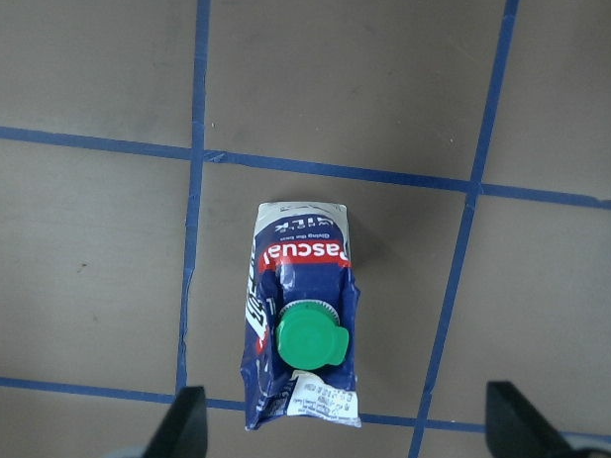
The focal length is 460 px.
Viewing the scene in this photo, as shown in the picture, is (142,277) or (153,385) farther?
(153,385)

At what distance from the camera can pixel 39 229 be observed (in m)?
0.401

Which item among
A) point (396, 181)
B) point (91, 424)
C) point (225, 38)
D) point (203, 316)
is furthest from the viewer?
point (91, 424)

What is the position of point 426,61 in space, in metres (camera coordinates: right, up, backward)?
(0.096, 0.133, -0.364)

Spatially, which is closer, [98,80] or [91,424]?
[98,80]

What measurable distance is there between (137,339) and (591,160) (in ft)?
1.418

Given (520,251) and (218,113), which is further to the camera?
(520,251)

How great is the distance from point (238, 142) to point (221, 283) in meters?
0.127

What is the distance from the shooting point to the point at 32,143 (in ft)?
1.248

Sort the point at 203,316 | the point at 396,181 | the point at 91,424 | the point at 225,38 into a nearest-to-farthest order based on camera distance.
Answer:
the point at 225,38
the point at 396,181
the point at 203,316
the point at 91,424

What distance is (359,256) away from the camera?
1.340 ft

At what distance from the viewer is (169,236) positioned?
0.403 m

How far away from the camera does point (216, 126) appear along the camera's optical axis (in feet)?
1.238

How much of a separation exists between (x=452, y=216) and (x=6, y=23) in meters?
0.391

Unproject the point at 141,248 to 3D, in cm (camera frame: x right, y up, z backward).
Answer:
(-14.4, -1.7, -40.6)

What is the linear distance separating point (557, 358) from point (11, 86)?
0.537 metres

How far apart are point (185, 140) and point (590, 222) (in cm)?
35.6

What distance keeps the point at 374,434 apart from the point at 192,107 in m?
0.356

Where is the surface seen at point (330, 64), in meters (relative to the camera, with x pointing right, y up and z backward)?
(0.020, 0.130, -0.365)

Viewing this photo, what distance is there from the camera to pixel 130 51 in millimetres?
361

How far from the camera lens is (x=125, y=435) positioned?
1.506 ft

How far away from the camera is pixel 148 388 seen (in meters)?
0.444

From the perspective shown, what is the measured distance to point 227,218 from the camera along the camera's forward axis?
0.398 m
